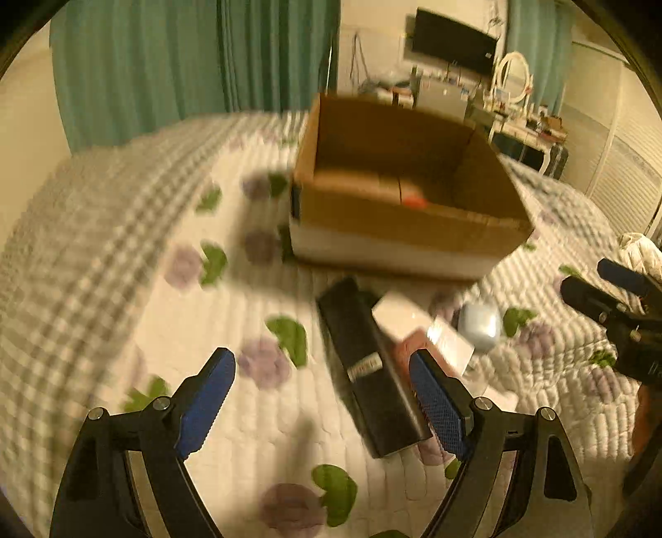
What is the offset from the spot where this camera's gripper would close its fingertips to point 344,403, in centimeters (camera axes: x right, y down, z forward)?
(1.7, 5.4, 4.3)

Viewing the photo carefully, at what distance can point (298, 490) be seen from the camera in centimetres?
12.5

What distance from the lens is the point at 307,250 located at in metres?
0.22

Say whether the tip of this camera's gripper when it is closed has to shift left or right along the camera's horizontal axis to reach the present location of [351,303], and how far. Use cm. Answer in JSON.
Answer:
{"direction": "right", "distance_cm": 2.5}

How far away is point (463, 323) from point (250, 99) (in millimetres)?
2242

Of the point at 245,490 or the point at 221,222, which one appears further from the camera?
the point at 221,222

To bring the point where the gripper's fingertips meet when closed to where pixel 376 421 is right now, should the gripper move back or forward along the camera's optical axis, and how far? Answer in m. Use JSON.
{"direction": "forward", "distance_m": 0.023}

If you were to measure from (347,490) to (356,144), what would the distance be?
0.37 meters

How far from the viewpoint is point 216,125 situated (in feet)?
1.26

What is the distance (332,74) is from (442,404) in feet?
7.21

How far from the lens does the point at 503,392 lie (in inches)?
6.84

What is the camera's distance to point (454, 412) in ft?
0.22

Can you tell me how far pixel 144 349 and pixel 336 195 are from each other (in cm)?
17.5

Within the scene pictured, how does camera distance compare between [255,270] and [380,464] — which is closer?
[380,464]

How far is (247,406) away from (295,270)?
13.6 centimetres

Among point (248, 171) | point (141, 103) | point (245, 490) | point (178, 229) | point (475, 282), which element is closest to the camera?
point (245, 490)

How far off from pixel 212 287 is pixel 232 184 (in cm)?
15.1

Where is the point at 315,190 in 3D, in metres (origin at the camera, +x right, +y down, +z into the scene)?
(-0.004, -0.061, 0.161)

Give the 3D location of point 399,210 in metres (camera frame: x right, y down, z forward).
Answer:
(0.054, -0.050, 0.166)

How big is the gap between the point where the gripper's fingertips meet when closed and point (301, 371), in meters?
0.07

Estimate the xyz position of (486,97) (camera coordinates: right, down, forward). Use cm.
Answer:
(130.8, -146.8, 128.0)

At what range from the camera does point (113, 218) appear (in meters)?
0.18

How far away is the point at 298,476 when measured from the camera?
13.2 centimetres

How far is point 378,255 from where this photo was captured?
21.1 centimetres

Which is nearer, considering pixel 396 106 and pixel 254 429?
pixel 254 429

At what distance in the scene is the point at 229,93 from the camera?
154.1cm

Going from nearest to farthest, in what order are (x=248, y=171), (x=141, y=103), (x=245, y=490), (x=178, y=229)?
(x=245, y=490), (x=178, y=229), (x=248, y=171), (x=141, y=103)
